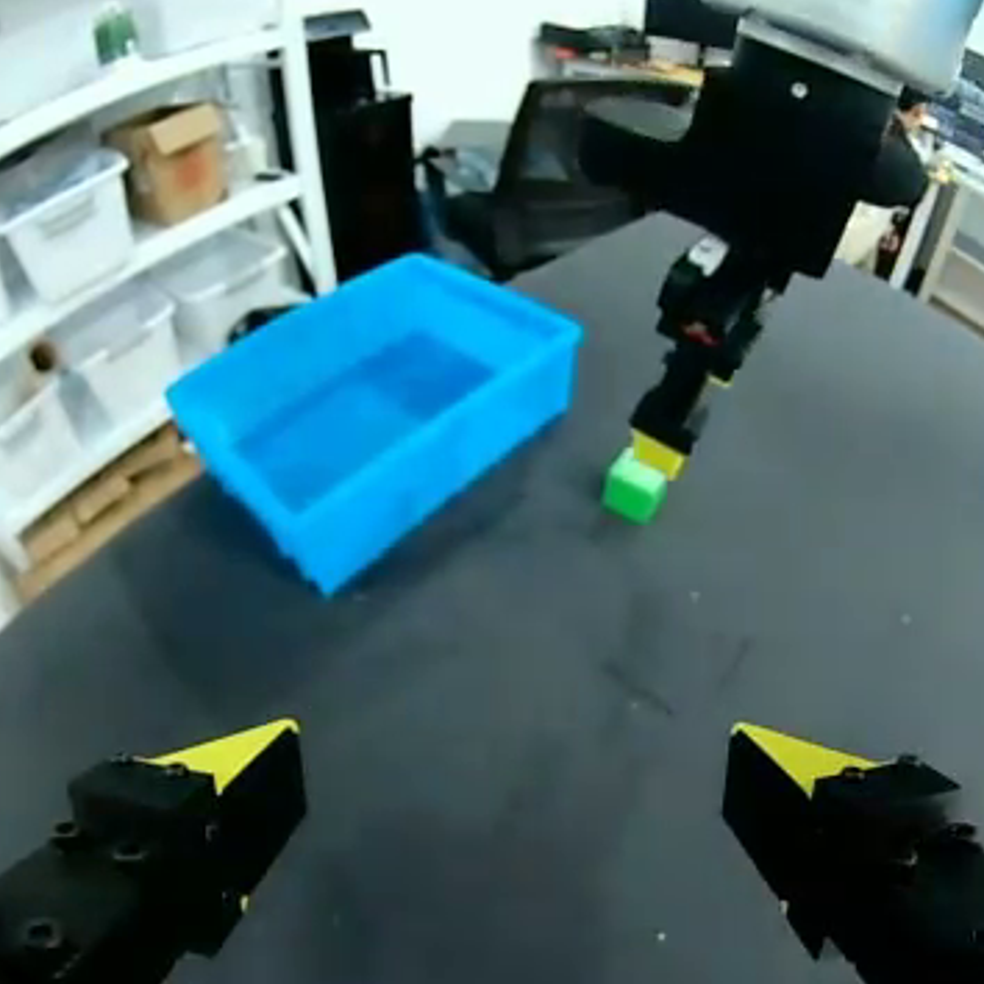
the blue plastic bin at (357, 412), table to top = 71mm
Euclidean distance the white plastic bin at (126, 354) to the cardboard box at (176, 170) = 443mm
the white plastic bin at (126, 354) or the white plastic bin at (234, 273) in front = The white plastic bin at (126, 354)
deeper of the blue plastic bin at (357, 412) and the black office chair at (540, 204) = The black office chair
